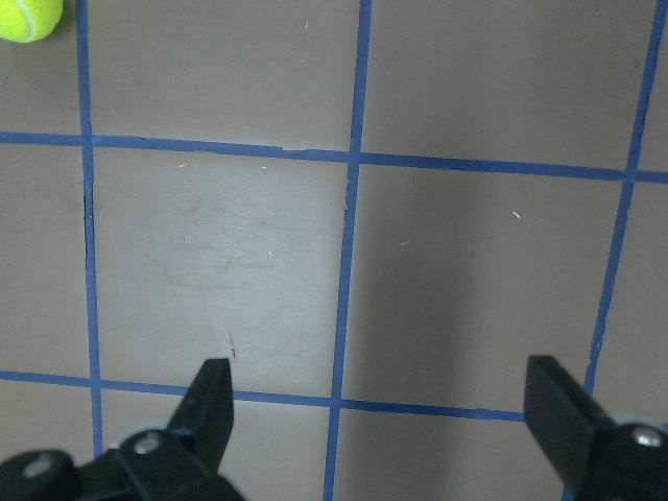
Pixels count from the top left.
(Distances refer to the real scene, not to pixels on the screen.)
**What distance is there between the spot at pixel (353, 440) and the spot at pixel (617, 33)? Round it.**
Approximately 44 centimeters.

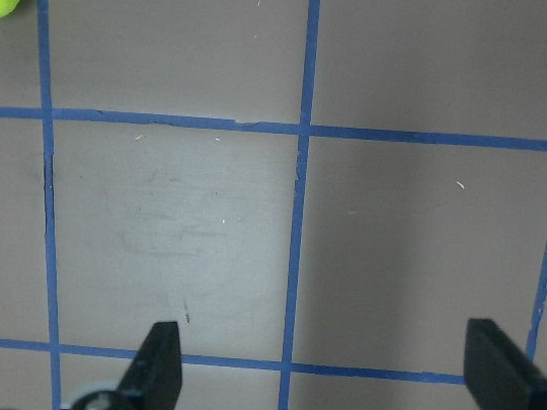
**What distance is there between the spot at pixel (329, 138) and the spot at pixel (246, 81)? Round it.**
Approximately 9 centimeters.

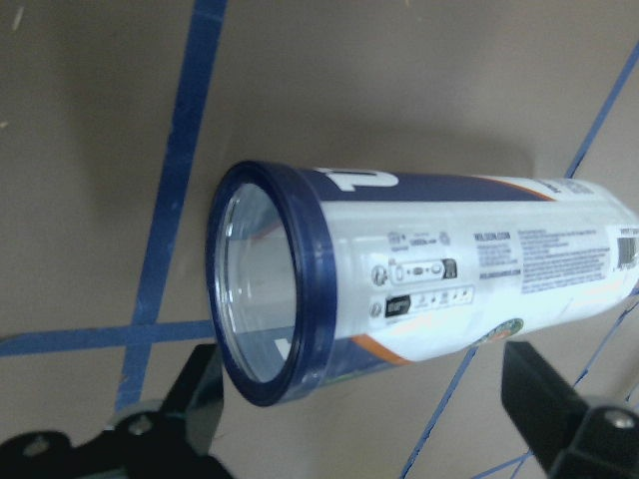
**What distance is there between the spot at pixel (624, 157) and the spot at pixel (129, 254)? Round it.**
Approximately 31 centimeters.

